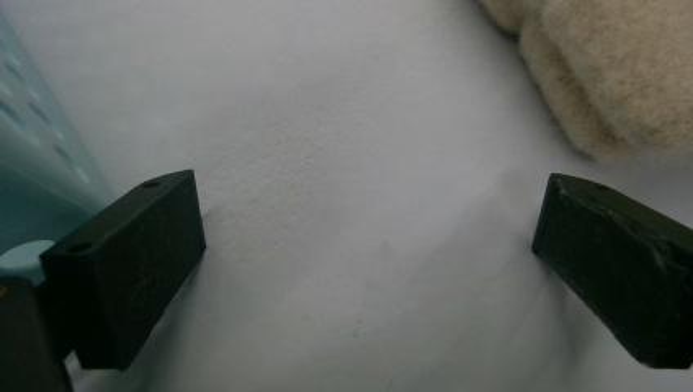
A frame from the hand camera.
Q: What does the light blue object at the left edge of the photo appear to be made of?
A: Smooth plastic
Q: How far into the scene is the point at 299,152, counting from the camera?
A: around 10.7 centimetres
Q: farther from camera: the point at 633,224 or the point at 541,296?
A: the point at 541,296
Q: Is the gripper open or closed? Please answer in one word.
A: Open
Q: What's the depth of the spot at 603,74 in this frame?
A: around 9.3 centimetres
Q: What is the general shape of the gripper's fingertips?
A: Rectangular blocks
